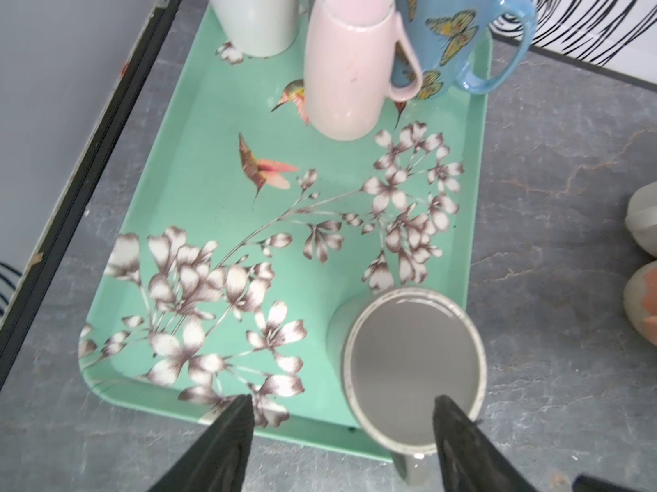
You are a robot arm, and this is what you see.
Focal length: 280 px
<question>Where along the depth axis is the mug at (414, 362), counting from the camera in centimetres?</question>
<answer>14.1 cm</answer>
<question>I want to know how far the mug at (414, 362) is from the point at (73, 289). Use centimetres.</question>
<answer>28.6 cm</answer>
<question>How far from the point at (376, 455) is the tray at (207, 140) in centimetres?</question>
<answer>30.4 cm</answer>
<question>In terms of depth, which comes first from the camera: the point at (287, 413) or the tray at (207, 140)?</question>
<answer>The point at (287, 413)</answer>
